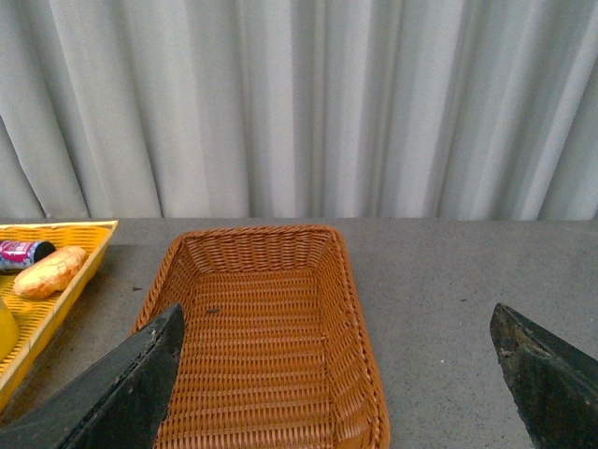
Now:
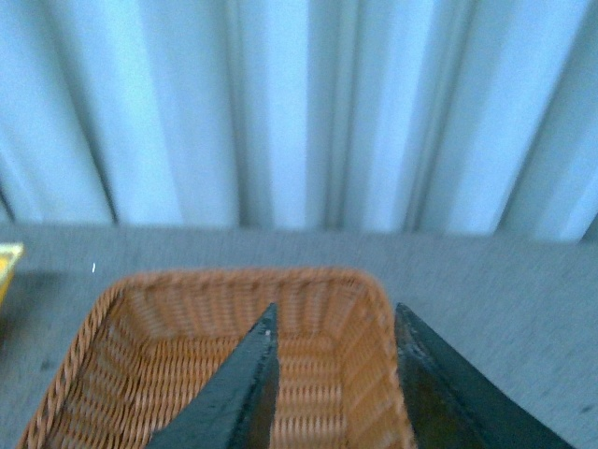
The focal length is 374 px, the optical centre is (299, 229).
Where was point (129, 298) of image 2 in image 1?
[188, 245]
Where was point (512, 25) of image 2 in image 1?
[415, 81]
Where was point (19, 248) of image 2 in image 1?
[115, 222]
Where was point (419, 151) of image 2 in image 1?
[369, 159]
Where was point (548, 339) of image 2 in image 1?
[449, 269]
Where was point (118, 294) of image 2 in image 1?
[182, 240]
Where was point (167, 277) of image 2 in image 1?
[210, 230]
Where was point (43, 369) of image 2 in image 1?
[134, 290]
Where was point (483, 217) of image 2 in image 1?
[417, 204]
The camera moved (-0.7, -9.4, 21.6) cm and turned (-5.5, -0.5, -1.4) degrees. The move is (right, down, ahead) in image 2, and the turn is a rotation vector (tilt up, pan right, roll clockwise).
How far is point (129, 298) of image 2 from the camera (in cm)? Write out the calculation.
Match in image 1: (188, 245)
Lens distortion: small
Without the rotation = (188, 245) rotated by (5.5, 0.5, 1.4) degrees = (192, 206)
Disparity in y = 206 - 298 = -92 px
Pixels from centre = 206 - 229 = -23 px
Depth = (focal length × move down - pixels from centre × move ahead) / disparity = (374 × (-9.4) - (-23) × 21.6) / (-92) = (-3515.6 - (-496.8)) / (-92) = -3018.8 / (-92) = 32.8 cm
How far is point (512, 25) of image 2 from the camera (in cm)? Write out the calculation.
Match in image 1: (415, 81)
Lens distortion: small
Without the rotation = (415, 81) rotated by (5.5, 0.5, 1.4) degrees = (428, 40)
Disparity in x = 428 - 512 = -84 px
Pixels from centre = 428 - 299 = 129 px
Depth = (focal length × move right - pixels from centre × move ahead) / disparity = (374 × (-0.7) - 129 × 21.6) / (-84) = (-261.8 - 2786.4) / (-84) = -3048.2 / (-84) = 36.3 cm
